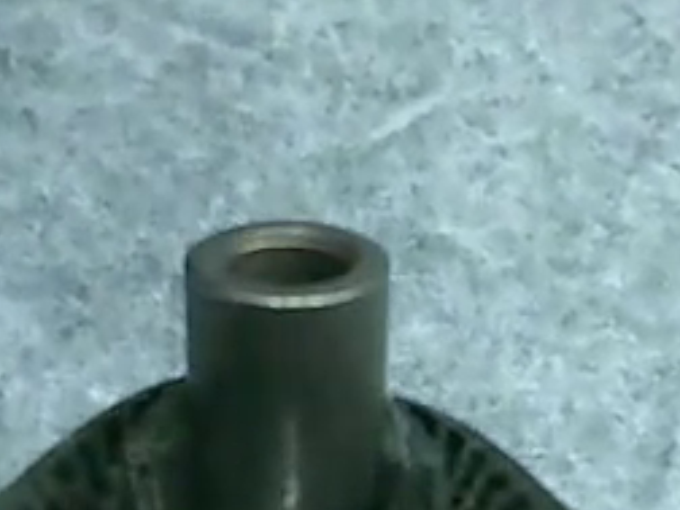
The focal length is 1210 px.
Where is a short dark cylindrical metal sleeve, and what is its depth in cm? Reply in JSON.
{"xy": [284, 298], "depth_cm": 10.3}
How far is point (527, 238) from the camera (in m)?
0.16
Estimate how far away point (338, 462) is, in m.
0.11
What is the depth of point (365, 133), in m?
0.16
